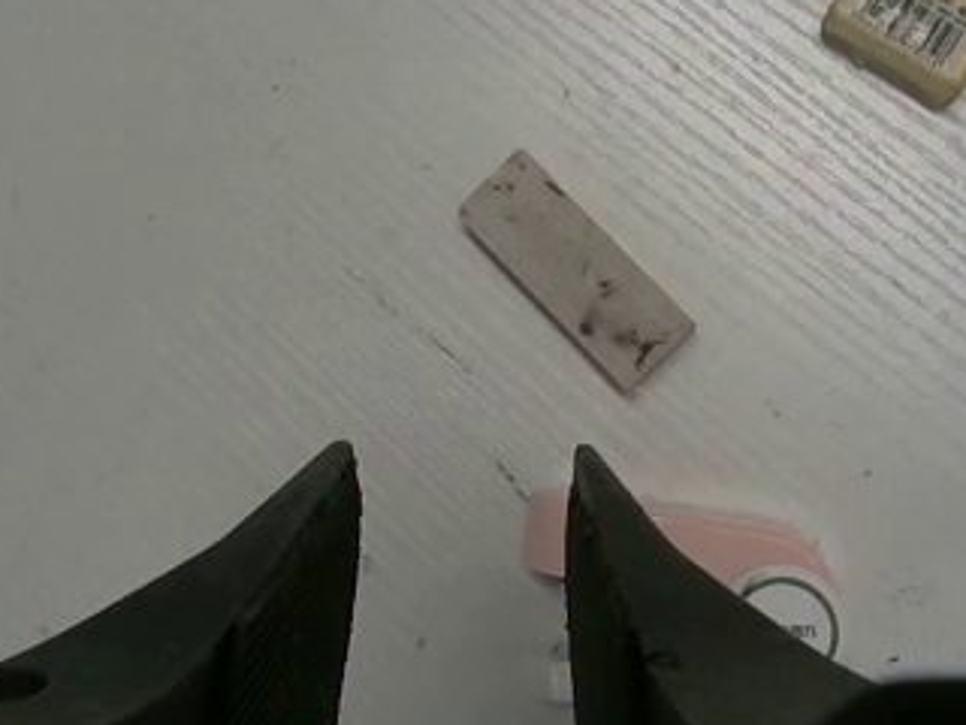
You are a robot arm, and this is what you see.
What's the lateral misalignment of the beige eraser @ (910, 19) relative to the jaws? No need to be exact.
9 centimeters right

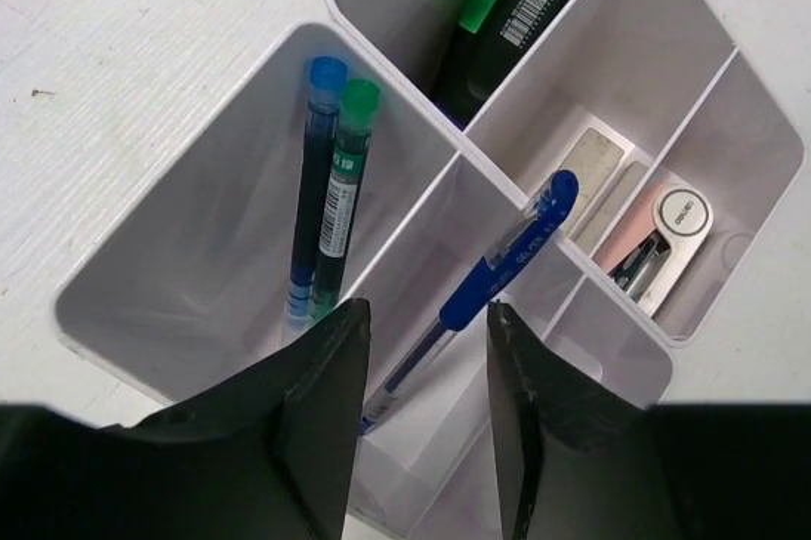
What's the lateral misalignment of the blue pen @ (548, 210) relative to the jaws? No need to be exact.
3 centimeters right

